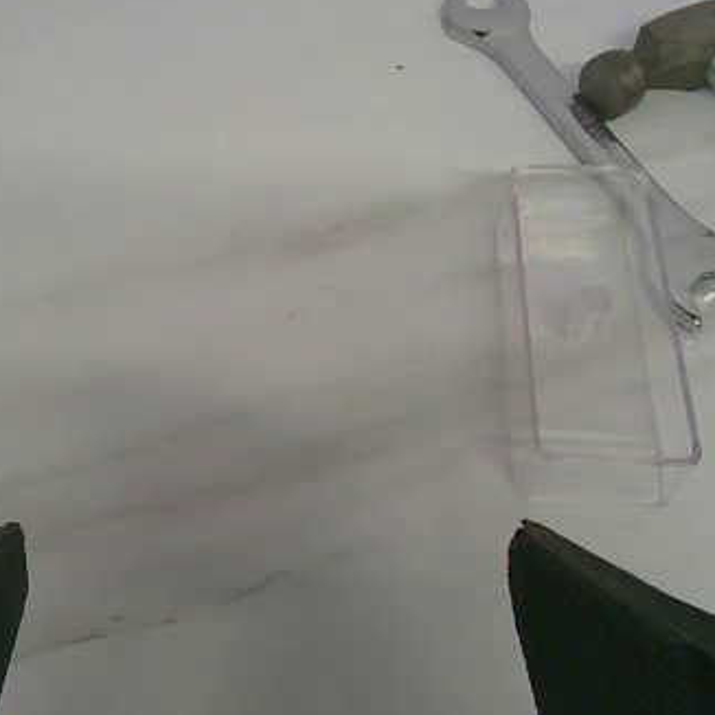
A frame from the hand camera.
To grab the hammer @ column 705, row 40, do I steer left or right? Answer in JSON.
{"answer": "right"}
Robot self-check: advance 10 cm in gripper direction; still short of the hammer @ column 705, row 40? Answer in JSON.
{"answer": true}
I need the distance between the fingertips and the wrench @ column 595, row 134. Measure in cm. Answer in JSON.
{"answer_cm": 19.3}
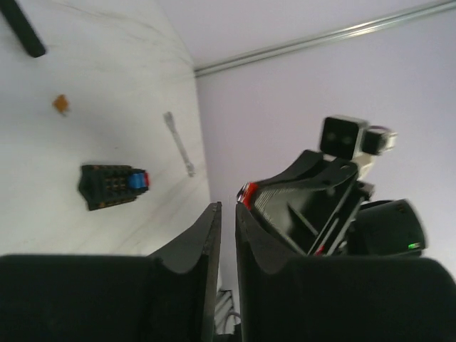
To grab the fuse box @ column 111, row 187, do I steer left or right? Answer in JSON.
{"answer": "left"}
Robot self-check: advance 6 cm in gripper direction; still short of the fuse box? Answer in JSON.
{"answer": true}
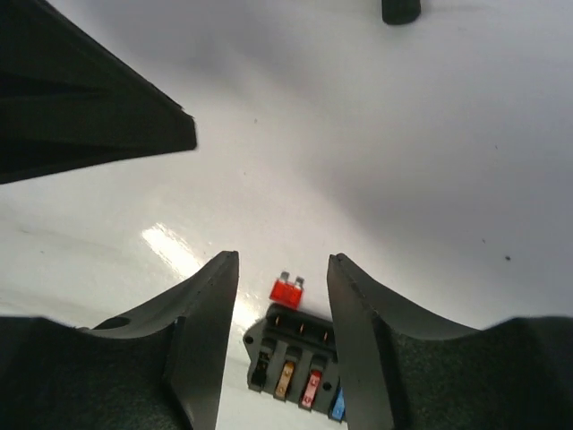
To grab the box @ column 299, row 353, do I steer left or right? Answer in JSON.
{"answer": "right"}
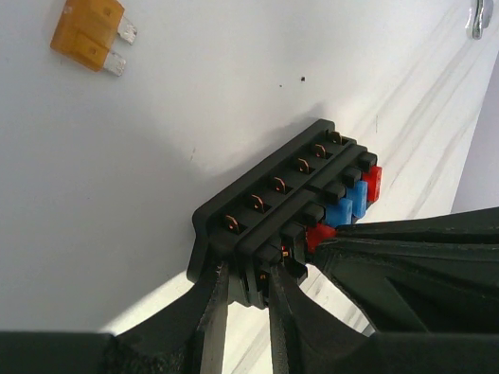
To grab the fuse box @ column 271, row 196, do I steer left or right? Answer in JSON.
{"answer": "right"}
